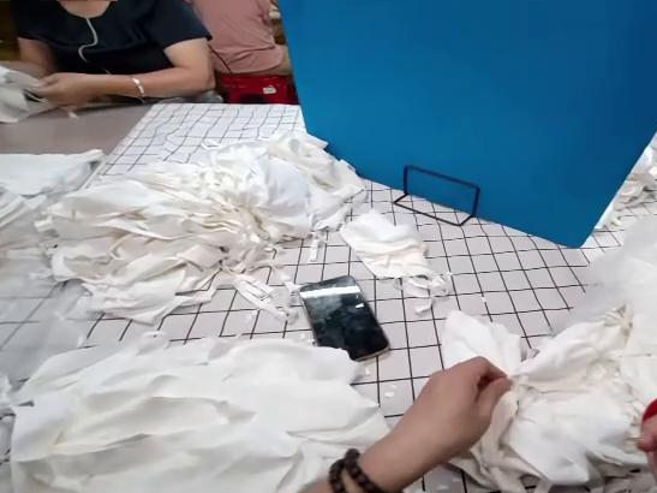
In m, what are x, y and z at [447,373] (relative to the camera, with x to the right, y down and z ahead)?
(0.105, 0.152, 0.323)

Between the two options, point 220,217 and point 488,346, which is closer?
point 488,346

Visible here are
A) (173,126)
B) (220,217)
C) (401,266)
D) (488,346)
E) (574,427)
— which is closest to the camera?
(574,427)

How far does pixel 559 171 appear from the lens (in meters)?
0.460

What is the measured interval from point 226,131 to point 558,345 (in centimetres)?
94.6

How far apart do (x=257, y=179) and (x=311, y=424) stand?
0.456m

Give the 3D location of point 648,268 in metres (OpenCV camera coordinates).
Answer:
(0.354, 0.034, 0.341)

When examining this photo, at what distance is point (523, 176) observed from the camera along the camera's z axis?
507 mm

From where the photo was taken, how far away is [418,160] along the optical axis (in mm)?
643

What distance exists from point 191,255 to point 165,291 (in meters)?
0.073

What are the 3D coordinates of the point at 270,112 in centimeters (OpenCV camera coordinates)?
(-13.6, -47.0, 108.3)

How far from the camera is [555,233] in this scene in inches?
21.25

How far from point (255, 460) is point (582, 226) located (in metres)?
0.545

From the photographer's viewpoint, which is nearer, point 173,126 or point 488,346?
point 488,346

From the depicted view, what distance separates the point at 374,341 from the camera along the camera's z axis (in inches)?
18.54

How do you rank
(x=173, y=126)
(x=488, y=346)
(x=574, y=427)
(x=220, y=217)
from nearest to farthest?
(x=574, y=427)
(x=488, y=346)
(x=220, y=217)
(x=173, y=126)

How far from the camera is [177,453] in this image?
401 millimetres

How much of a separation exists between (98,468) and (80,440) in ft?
0.133

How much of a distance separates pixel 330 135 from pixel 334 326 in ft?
1.582

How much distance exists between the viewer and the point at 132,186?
2.167ft

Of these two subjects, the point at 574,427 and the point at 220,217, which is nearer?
the point at 574,427

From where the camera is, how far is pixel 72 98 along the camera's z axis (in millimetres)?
1087

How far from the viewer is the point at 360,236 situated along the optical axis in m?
0.628
